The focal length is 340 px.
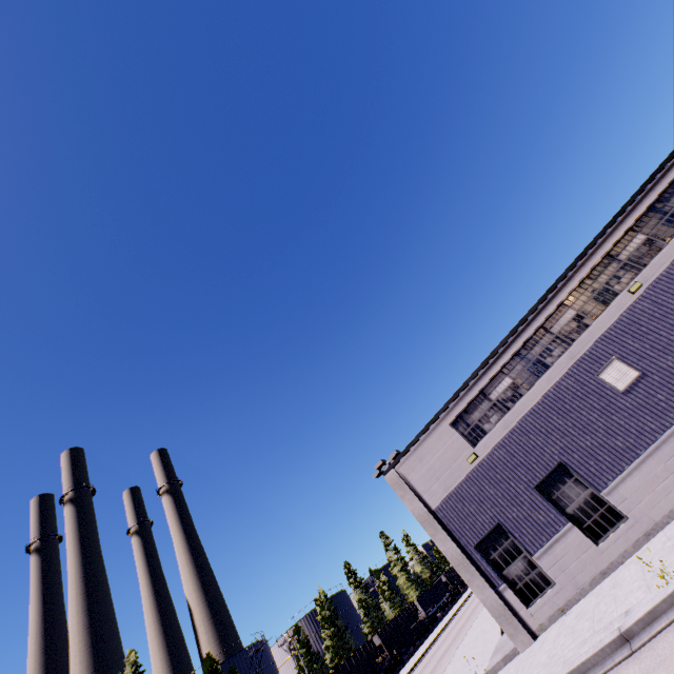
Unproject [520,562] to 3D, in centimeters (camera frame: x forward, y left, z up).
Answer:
(1314, -717, -881)

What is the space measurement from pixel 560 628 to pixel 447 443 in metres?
6.90

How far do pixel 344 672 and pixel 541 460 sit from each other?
39022 millimetres

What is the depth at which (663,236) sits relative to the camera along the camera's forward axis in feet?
43.9

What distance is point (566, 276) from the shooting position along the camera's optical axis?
14.8 metres

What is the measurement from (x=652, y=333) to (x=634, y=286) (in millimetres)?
1907

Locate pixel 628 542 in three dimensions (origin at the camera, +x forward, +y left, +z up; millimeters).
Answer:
(11539, -9970, -7050)

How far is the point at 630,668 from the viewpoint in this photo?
7250mm

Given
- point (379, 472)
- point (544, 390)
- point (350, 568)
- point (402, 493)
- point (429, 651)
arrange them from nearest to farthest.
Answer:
point (544, 390) → point (402, 493) → point (379, 472) → point (429, 651) → point (350, 568)

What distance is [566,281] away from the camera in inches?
581

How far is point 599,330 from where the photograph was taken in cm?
1360

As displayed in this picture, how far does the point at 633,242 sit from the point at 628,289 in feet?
7.10

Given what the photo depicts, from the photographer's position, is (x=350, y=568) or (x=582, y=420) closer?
(x=582, y=420)

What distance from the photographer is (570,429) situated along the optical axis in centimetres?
1327

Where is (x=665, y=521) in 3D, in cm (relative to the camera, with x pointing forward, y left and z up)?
(1120, -1090, -614)

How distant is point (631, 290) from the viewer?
13227 millimetres

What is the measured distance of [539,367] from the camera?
14.6 m

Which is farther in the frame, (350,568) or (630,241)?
(350,568)

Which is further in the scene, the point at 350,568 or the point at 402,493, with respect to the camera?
the point at 350,568

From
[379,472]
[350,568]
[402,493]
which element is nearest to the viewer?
[402,493]

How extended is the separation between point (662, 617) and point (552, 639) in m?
4.81

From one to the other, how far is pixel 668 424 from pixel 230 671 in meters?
52.9

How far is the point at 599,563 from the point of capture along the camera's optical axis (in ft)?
38.7
